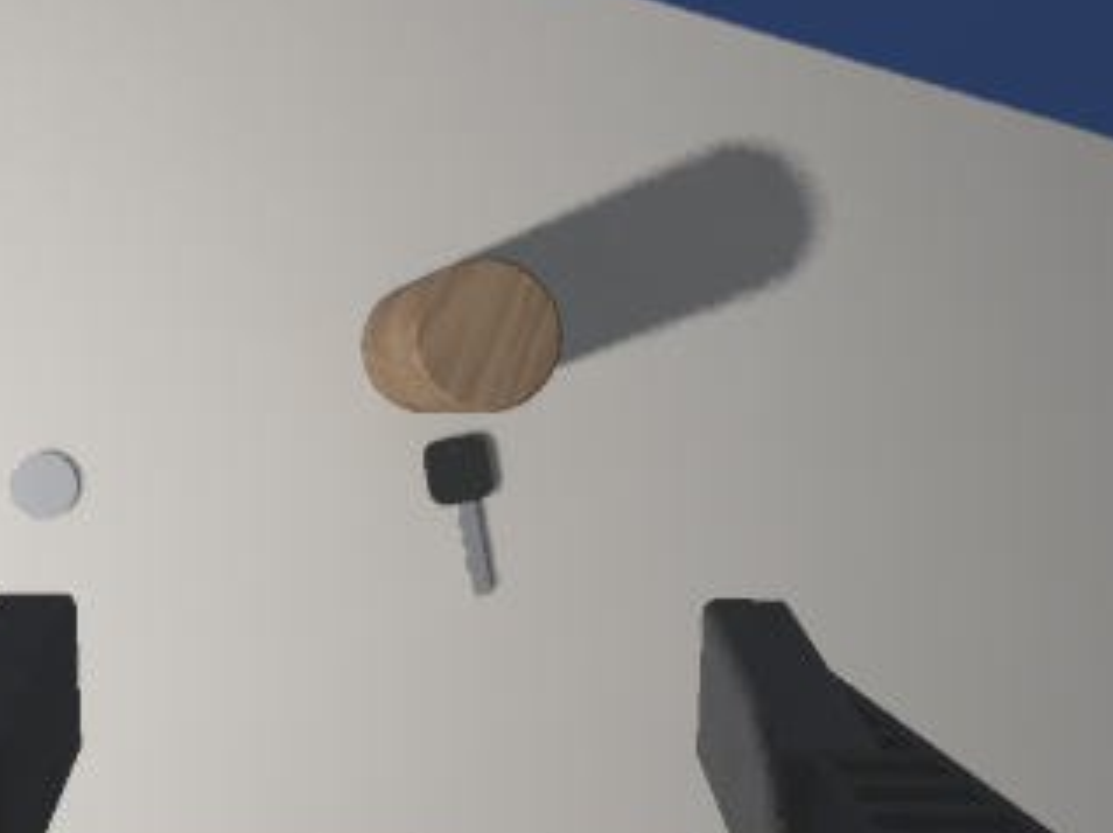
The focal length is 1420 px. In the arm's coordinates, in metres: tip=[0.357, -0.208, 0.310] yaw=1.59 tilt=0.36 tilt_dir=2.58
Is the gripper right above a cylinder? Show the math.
Cylinder: pixel (463, 341)
Spot straight below the gripper: (180, 488)
Offset right in the picture ≈ 0.080 m
Offset up in the picture ≈ 0.047 m
Picture right, in the arm's axes = (cos(yaw), sin(yaw)) = (cos(1.59), sin(1.59)) = (-0.019, 1.000)
Picture up, in the arm's axes = (-sin(yaw), cos(yaw)) = (-1.000, -0.019)
Move = offset right × picture right + offset up × picture up = 0.080 × (-0.019, 1.000) + 0.047 × (-1.000, -0.019) = (-0.049, 0.079) m
Target = tip + move = (0.357, -0.208) + (-0.049, 0.079) = (0.308, -0.129) m
Length of the move = √((-0.049)² + 0.079²) = 0.093 m
Lined up (within 0.02 m)? 0.093 ≥ 0.02, so no
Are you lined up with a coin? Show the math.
Coin: pixel (43, 484)
Spot straight below the gripper: (180, 488)
Offset right in the picture ≈ -0.047 m
Offset up in the picture ≈ 0.001 m
Picture right, in the arm's axes = (cos(yaw), sin(yaw)) = (cos(1.59), sin(1.59)) = (-0.019, 1.000)
Picture up, in the arm's axes = (-sin(yaw), cos(yaw)) = (-1.000, -0.019)
Move = offset right × picture right + offset up × picture up = -0.047 × (-0.019, 1.000) + 0.001 × (-1.000, -0.019) = (0.000, -0.047) m
Target = tip + move = (0.357, -0.208) + (0.000, -0.047) = (0.357, -0.255) m
Length of the move = √(0.000² + (-0.047)²) = 0.047 m
Lined up (within 0.02 m)? 0.047 ≥ 0.02, so no
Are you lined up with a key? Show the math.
Key: pixel (463, 491)
Spot straight below the gripper: (180, 488)
Offset right in the picture ≈ 0.101 m
Offset up in the picture ≈ -0.002 m
Picture right, in the arm's axes = (cos(yaw), sin(yaw)) = (cos(1.59), sin(1.59)) = (-0.019, 1.000)
Picture up, in the arm's axes = (-sin(yaw), cos(yaw)) = (-1.000, -0.019)
Move = offset right × picture right + offset up × picture up = 0.101 × (-0.019, 1.000) + (-0.002) × (-1.000, -0.019) = (0.000, 0.101) m
Target = tip + move = (0.357, -0.208) + (0.000, 0.101) = (0.357, -0.107) m
Length of the move = √(0.000² + 0.101²) = 0.101 m
Lined up (within 0.02 m)? 0.101 ≥ 0.02, so no
